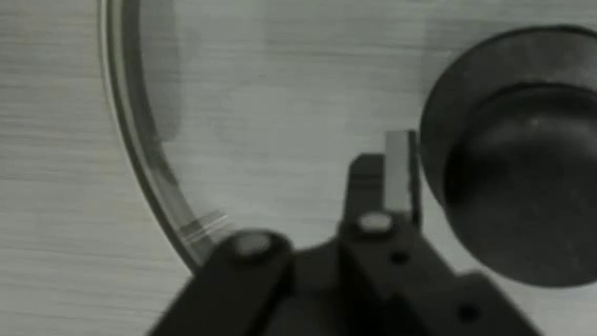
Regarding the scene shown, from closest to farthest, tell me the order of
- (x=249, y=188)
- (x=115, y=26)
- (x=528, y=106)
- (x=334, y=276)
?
(x=334, y=276) < (x=528, y=106) < (x=115, y=26) < (x=249, y=188)

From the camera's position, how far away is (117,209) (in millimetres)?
269

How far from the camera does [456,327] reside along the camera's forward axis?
94 millimetres

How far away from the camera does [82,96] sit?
250 millimetres

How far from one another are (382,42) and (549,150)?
0.072 meters

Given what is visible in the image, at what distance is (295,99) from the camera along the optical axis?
0.229 meters

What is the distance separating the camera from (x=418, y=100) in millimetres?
217

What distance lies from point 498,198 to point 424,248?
1.96 inches

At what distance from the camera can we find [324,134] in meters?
0.232

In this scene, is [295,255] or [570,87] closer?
[295,255]

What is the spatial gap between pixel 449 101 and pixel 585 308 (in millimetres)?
103

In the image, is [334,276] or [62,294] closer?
[334,276]

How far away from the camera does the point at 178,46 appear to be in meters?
0.231

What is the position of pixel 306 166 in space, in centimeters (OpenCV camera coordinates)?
(0.3, 0.0, 23.9)

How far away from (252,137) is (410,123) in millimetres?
50

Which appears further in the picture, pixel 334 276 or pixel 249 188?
pixel 249 188

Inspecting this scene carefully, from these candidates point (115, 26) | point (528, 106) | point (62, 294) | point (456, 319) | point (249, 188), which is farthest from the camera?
point (62, 294)

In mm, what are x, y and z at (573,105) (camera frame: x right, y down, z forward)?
(56, -13, 153)

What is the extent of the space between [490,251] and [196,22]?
4.32 inches

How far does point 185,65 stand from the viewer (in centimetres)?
23.4

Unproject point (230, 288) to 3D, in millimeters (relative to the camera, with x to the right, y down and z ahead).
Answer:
(-9, 16, 110)

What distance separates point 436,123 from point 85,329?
0.585 feet

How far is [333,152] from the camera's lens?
0.234 m
